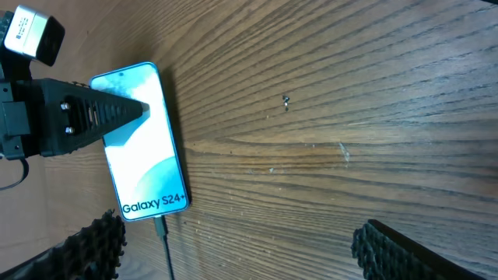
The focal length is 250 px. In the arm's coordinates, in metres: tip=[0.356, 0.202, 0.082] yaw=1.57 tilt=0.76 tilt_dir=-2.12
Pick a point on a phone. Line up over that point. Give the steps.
Phone: pixel (138, 144)
Where the gripper would land: (336, 185)
Offset right in the picture: about -0.195 m
Offset up in the picture: about 0.018 m
Picture right, in the arm's axes = (cos(yaw), sin(yaw)) = (cos(1.57), sin(1.57)) = (0.001, 1.000)
Picture up, in the arm's axes = (-sin(yaw), cos(yaw)) = (-1.000, 0.001)
Move = offset right * picture right + offset up * picture up = -0.195 * (0.001, 1.000) + 0.018 * (-1.000, 0.001) = (-0.018, -0.195) m
Goal = tip + move = (0.356, 0.202) + (-0.018, -0.195) = (0.338, 0.007) m
Distance to move = sqrt((-0.018)^2 + (-0.195)^2) = 0.196 m
Lined up before the move (within 0.02 m)? 0.196 >= 0.02, so no
